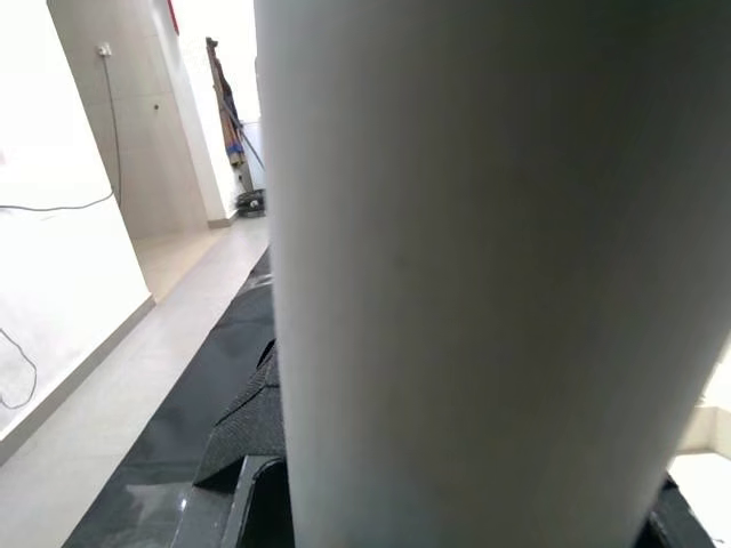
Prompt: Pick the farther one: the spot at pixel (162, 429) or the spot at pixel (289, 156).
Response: The spot at pixel (162, 429)

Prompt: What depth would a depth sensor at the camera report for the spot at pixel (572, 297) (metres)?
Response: 0.050 meters

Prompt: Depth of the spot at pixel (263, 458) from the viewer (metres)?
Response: 0.069 meters

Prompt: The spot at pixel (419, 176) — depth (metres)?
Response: 0.050 meters

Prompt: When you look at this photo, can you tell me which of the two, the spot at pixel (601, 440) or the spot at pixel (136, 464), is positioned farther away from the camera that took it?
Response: The spot at pixel (136, 464)

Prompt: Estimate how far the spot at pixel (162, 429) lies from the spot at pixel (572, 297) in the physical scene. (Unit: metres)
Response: 0.425 meters

